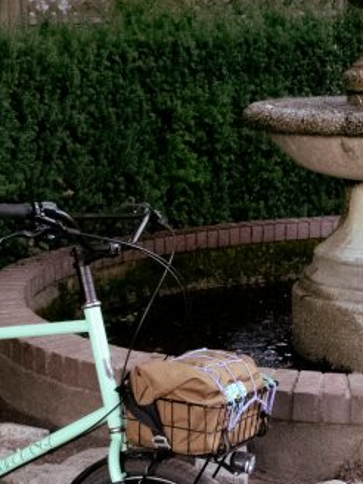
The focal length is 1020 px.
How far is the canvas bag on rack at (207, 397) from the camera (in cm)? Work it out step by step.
Endpoints: (121, 397), (275, 397)
Actual size: about 39.2 cm
Size in pixels = 275 - 121 = 154 px
Distance = focal length * actual size / size in pixels = 1020 * 39.2 / 154 = 259.6 cm
